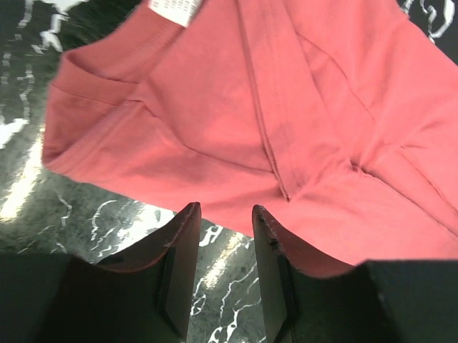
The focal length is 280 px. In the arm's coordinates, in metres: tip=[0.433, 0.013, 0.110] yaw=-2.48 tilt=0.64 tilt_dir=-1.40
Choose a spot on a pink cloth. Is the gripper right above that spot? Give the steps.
Pink cloth: at (308, 110)
Going straight down, the gripper lands at: (192, 167)
Error right in the image: about 0.099 m
Error up in the image: about 0.044 m
Image right, in the arm's axes = (cos(yaw), sin(yaw)) = (cos(-2.48), sin(-2.48)) = (-0.789, -0.614)
Image up, in the arm's axes = (-sin(yaw), cos(yaw)) = (0.614, -0.789)
Move = error right * image right + error up * image up = 0.099 * (-0.789, -0.614) + 0.044 * (0.614, -0.789) = (-0.051, -0.096) m
New position = tip + move = (0.433, 0.013) + (-0.051, -0.096) = (0.382, -0.083) m
Distance to move = sqrt((-0.051)^2 + (-0.096)^2) = 0.109 m
Lined up (within 0.02 m)? 0.109 >= 0.02, so no
